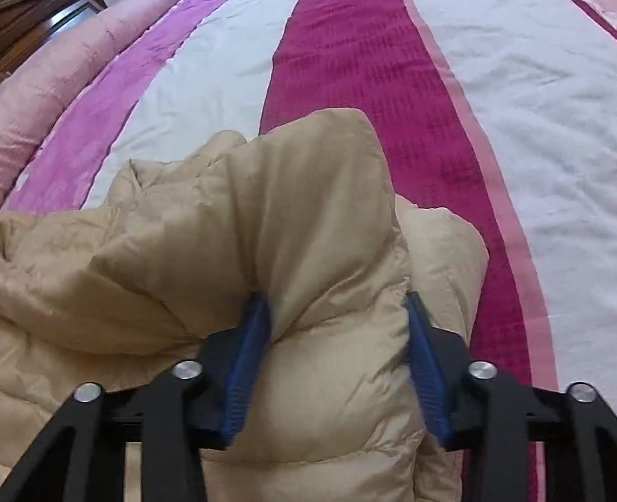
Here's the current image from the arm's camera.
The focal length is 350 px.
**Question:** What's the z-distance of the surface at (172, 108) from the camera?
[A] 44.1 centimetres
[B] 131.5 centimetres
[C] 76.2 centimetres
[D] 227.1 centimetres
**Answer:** A

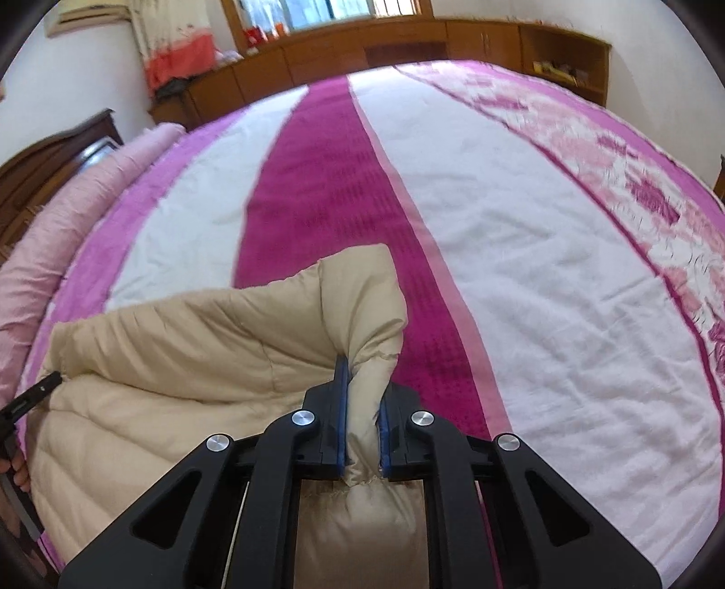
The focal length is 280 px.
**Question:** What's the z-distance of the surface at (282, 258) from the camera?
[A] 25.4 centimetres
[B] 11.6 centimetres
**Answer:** A

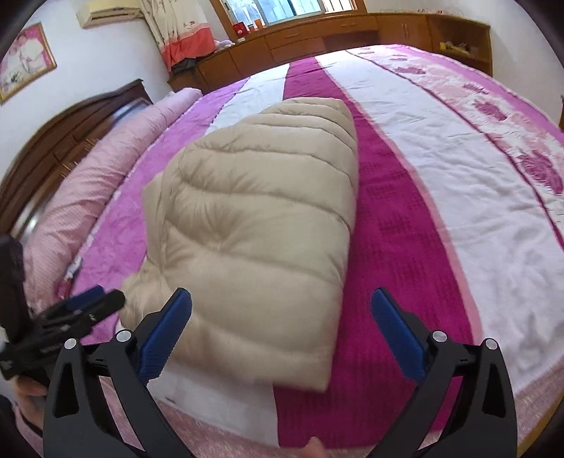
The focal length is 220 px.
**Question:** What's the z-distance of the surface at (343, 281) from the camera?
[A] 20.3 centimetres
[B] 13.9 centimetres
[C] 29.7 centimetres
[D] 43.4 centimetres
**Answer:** B

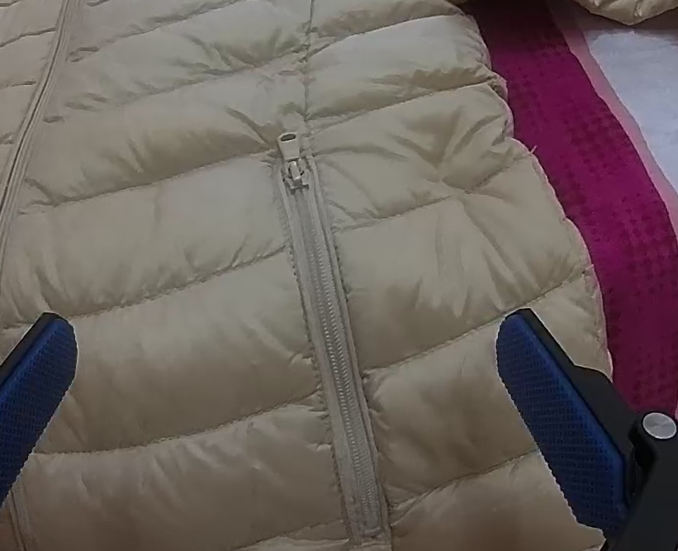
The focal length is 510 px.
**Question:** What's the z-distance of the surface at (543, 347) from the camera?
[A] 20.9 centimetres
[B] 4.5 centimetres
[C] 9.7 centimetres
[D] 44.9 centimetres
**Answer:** C

